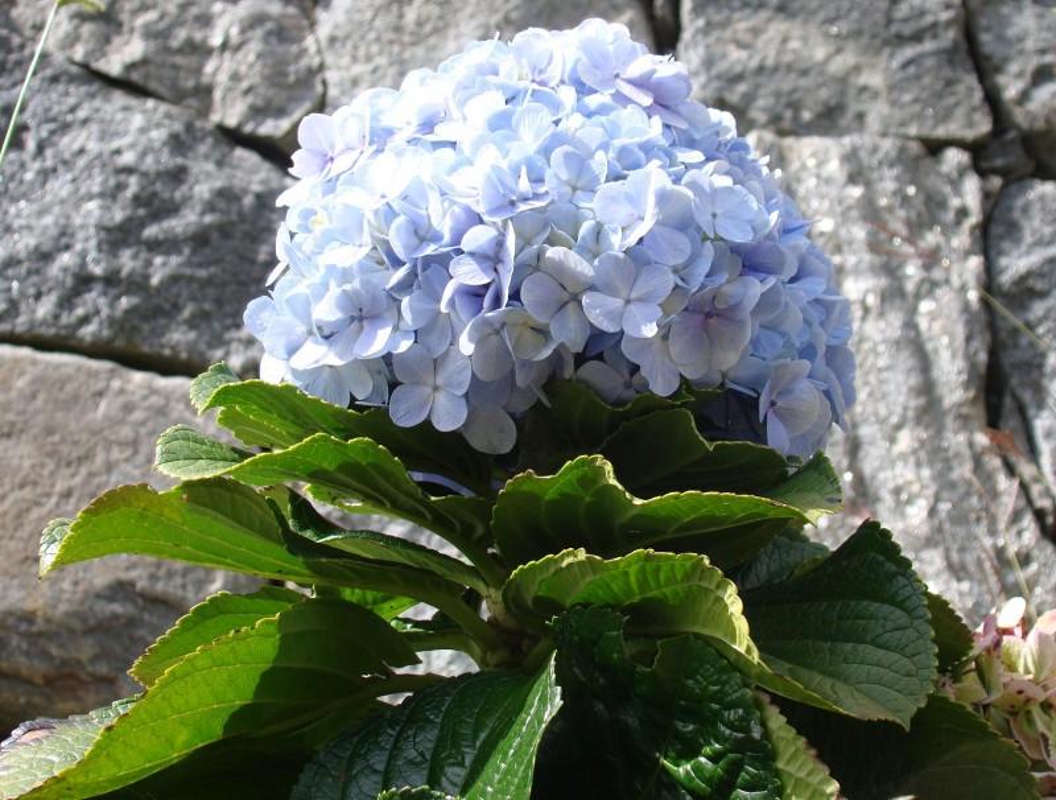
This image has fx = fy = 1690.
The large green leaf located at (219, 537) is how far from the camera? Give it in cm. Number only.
55.4
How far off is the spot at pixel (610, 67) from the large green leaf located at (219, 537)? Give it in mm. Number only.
210
